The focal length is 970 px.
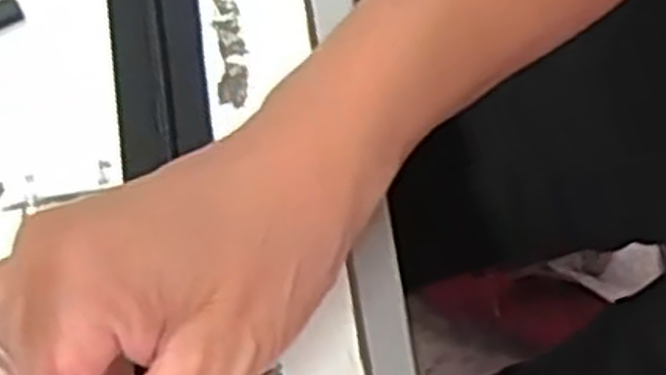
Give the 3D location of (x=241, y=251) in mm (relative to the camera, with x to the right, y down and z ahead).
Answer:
(-23, 16, 249)

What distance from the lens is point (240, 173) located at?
261 millimetres

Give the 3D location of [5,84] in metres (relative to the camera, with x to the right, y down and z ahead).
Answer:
(-0.110, -0.034, 0.345)

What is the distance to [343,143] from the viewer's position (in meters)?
0.27

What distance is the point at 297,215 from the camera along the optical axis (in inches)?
10.07

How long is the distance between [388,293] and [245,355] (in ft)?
0.24

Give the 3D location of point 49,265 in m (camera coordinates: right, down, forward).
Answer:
(-0.065, 0.019, 0.232)

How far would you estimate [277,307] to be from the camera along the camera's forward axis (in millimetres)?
251

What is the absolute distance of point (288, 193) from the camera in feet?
0.84

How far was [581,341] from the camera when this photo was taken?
435 mm

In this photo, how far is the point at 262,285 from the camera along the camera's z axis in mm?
249

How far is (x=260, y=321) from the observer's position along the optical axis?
0.25 m

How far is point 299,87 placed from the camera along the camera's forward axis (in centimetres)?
28.8
